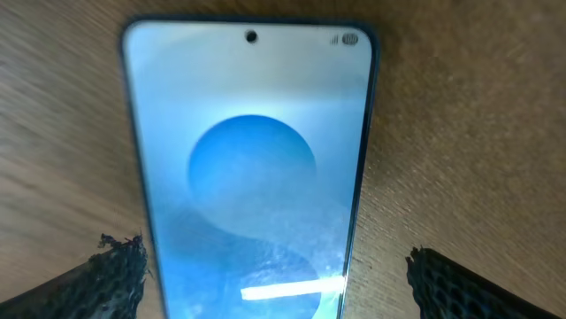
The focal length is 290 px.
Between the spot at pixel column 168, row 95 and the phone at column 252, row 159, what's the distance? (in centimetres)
roughly 3.6 centimetres
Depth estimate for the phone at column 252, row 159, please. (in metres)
I'd estimate 0.105 metres.
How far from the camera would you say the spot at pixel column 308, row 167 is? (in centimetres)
It's 10.8 centimetres away.
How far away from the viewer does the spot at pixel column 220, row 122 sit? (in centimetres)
Around 10.0 centimetres.
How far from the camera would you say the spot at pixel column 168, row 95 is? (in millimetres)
About 95 millimetres from the camera.
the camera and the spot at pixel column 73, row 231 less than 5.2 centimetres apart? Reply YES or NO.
NO
